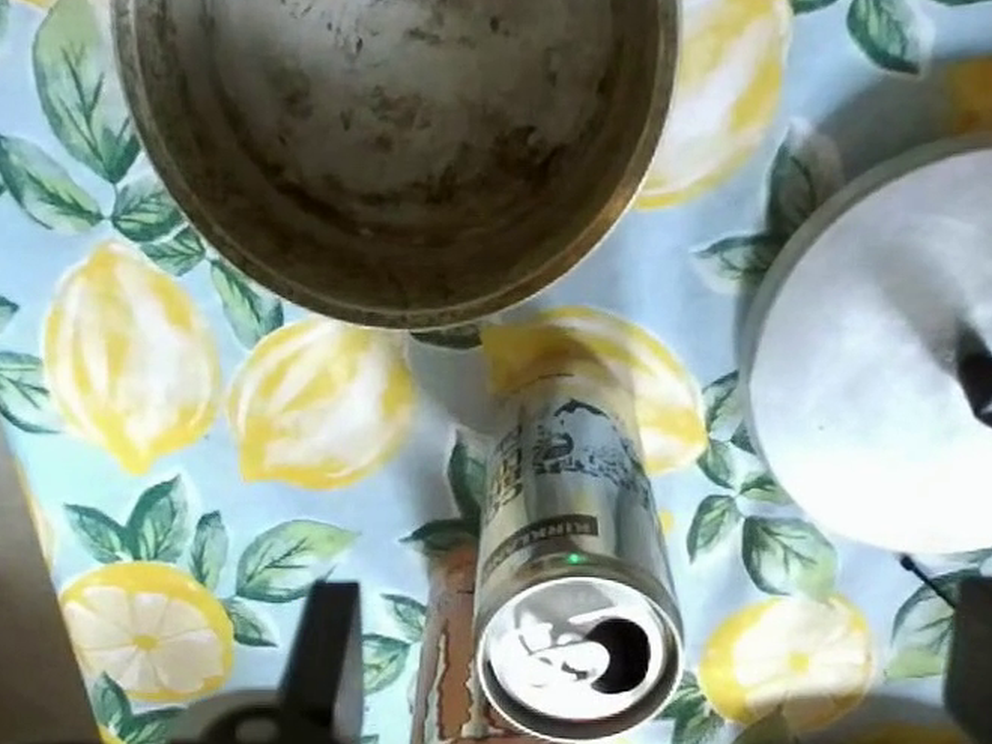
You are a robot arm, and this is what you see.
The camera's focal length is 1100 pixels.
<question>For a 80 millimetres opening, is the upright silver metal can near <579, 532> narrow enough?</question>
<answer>Yep.</answer>
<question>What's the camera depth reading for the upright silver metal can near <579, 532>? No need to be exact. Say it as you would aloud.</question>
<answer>Two hundred ninety-three millimetres.</answer>
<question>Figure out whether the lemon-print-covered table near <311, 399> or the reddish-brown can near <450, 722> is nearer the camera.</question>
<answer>The reddish-brown can.</answer>
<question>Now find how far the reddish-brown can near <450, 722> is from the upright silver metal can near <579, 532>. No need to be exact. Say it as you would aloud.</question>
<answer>Ninety-one millimetres.</answer>
